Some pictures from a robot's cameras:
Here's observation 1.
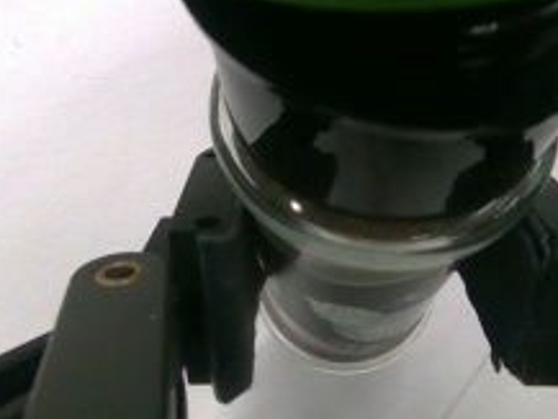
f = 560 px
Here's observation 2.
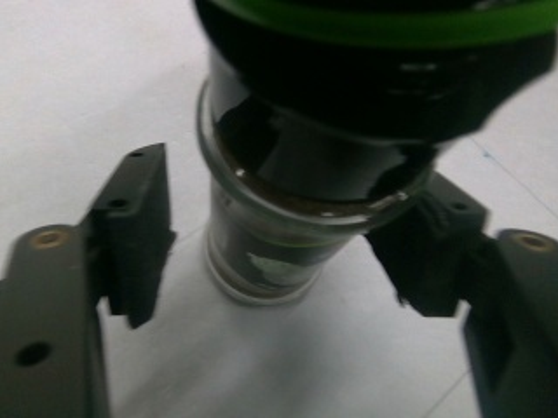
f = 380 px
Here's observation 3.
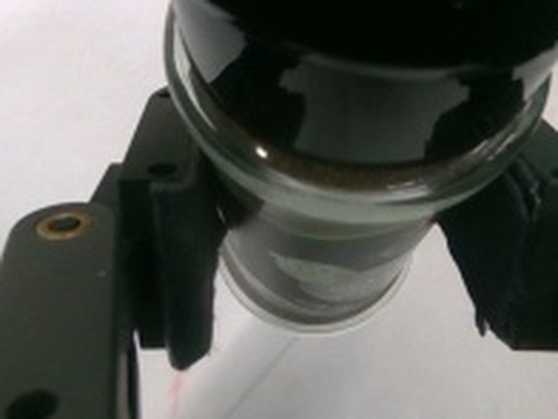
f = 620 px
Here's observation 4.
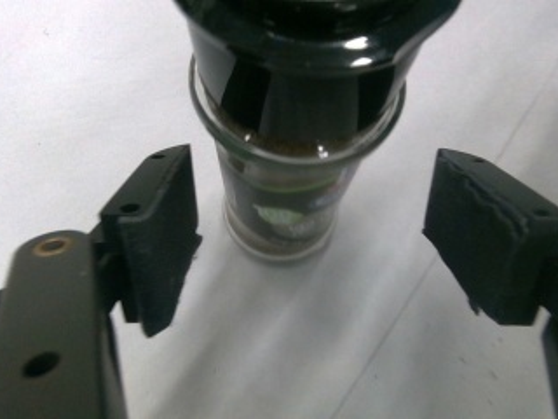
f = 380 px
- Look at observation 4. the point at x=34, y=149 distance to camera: 0.15 meters
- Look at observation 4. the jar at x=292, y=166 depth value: 0.07 meters
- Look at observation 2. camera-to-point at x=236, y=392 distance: 0.12 meters
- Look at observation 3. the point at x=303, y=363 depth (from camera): 0.19 meters
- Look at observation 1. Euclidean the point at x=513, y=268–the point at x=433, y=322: 0.09 meters
